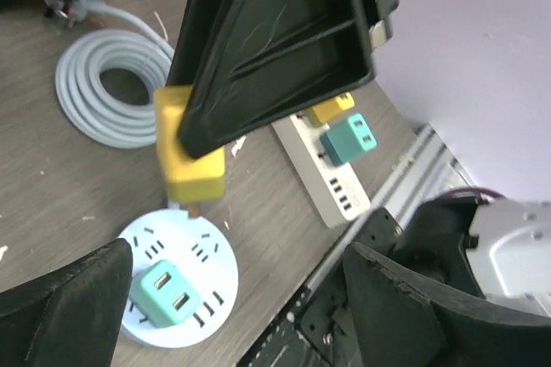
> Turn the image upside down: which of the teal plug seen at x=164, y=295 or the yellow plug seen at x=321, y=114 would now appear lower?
the yellow plug
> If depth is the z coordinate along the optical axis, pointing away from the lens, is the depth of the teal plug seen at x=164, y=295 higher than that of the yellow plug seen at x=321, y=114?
no
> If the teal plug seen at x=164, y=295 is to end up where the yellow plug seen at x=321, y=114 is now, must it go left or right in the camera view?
right
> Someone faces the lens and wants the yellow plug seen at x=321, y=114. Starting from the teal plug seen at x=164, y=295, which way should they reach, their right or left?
left
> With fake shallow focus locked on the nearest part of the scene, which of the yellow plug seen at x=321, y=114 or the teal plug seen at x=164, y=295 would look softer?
the yellow plug
